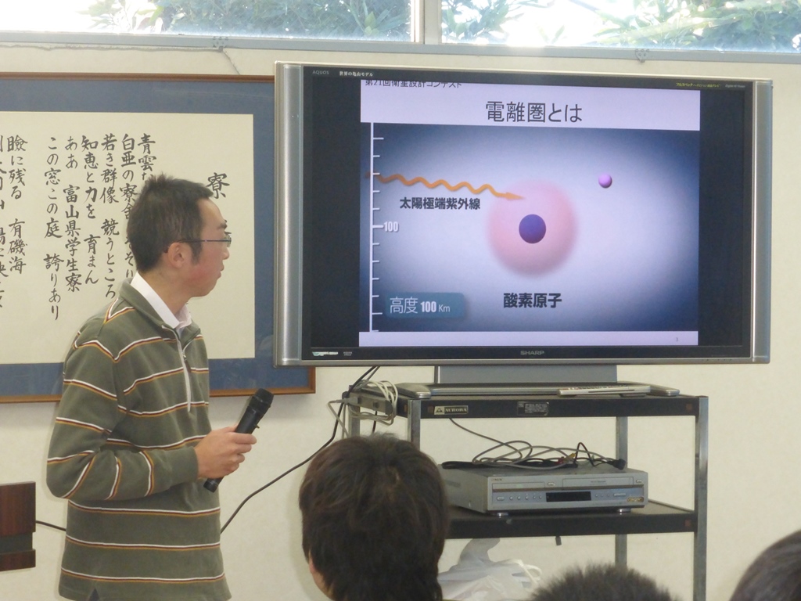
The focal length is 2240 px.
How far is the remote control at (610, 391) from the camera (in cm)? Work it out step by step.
Opposite edges: (558, 391), (651, 388)
Physical span across the view ≈ 22.6 cm
Apparent span = √((651 − 558)² + (391 − 388)²) = 93 px
Distance from the camera = focal length × physical span / apparent span = 2240 × 22.6 / 93 = 544.3 cm
